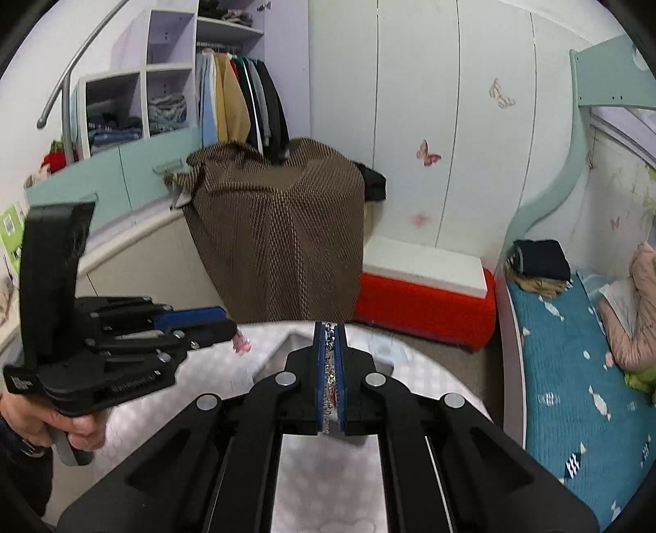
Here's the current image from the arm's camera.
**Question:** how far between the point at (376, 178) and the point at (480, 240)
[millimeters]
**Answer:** 651 mm

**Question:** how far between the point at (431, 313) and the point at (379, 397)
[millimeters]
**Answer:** 1149 mm

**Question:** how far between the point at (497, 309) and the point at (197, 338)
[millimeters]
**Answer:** 1305 mm

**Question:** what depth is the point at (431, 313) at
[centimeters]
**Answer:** 110.4 cm

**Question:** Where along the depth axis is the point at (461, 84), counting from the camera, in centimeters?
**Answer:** 82.0 cm

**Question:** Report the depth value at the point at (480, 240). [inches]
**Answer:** 46.0 in

